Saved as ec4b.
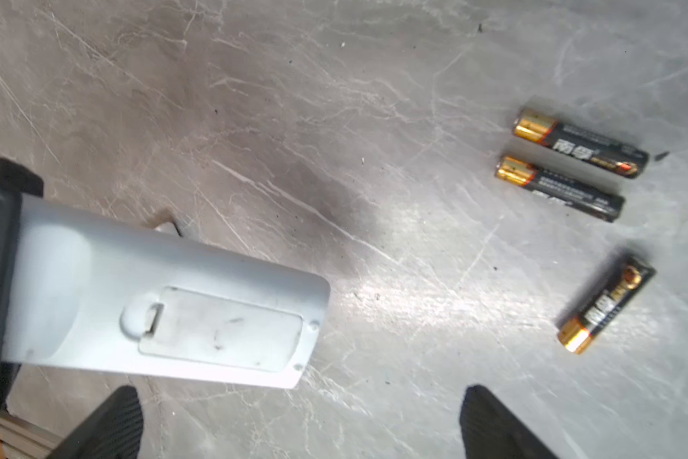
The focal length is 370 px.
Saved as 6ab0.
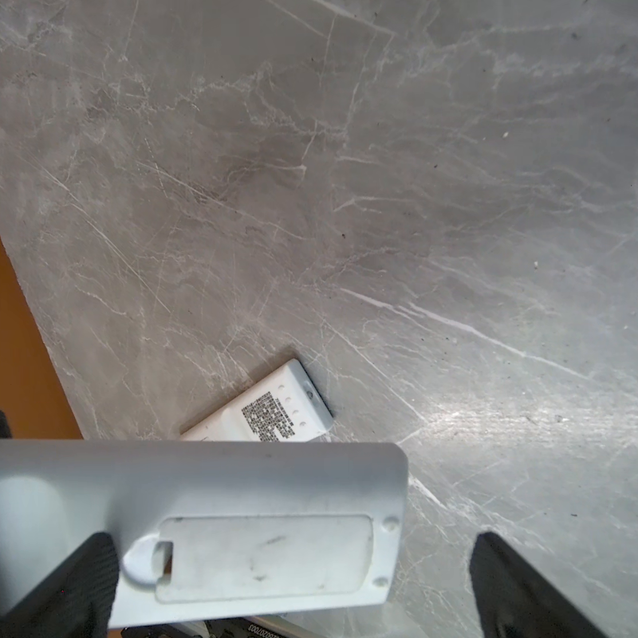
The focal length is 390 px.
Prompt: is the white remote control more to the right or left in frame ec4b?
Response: Left.

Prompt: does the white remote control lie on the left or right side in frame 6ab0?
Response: Left.

